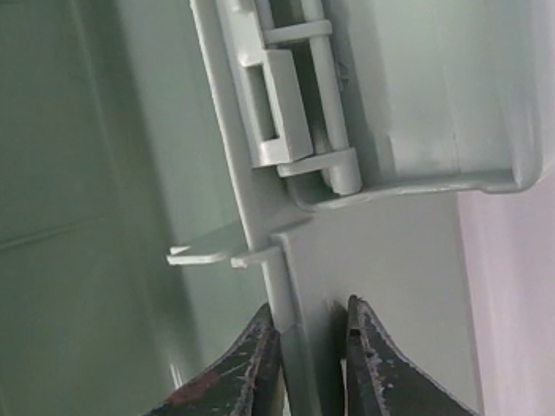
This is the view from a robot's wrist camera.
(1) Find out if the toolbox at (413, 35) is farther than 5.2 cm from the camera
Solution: yes
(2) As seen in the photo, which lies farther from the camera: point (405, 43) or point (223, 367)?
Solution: Point (405, 43) is farther.
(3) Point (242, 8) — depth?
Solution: Maybe 12.7 cm.
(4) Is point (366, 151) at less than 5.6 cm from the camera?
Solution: no
